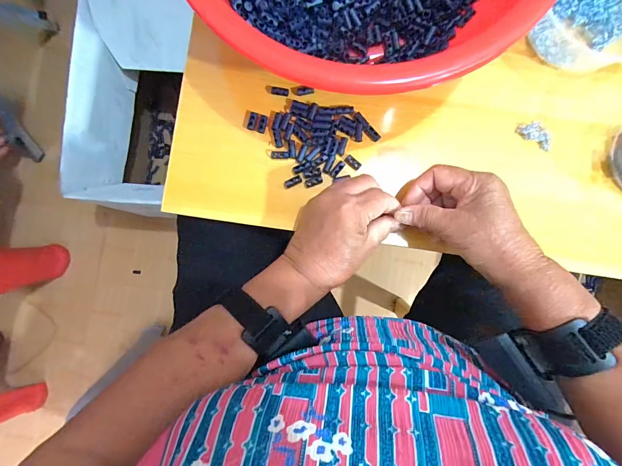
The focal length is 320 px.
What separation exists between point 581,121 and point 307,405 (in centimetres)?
39.3

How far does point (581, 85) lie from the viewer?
34.1 cm

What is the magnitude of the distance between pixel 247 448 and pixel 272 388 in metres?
0.05

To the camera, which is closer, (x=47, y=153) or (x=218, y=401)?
(x=218, y=401)

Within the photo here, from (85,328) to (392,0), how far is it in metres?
0.96

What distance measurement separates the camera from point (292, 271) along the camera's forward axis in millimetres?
286

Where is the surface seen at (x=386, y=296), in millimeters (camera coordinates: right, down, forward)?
(197, 167, 831)

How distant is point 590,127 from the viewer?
34.1 centimetres

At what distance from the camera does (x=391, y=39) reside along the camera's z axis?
33.6 centimetres

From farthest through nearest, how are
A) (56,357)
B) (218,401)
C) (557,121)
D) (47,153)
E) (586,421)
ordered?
(47,153) → (56,357) → (557,121) → (586,421) → (218,401)

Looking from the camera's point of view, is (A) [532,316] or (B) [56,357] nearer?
(A) [532,316]

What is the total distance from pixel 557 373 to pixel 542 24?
34.4 cm

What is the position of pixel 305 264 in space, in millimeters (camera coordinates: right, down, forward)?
(-5, 28, 288)

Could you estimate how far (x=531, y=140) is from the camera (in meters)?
0.35

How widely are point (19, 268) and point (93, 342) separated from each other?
25.0 cm

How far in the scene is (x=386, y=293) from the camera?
83.2 cm

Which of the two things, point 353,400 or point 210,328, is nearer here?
point 353,400

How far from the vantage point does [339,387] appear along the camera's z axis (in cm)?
21.3

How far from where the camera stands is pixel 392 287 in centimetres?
83.5

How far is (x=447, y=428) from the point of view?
0.19m

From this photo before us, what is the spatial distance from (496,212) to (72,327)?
0.97 metres

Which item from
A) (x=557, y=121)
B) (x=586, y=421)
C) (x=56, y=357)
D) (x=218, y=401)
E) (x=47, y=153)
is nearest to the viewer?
(x=218, y=401)

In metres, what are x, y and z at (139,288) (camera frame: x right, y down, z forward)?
(-0.443, 0.143, 0.829)
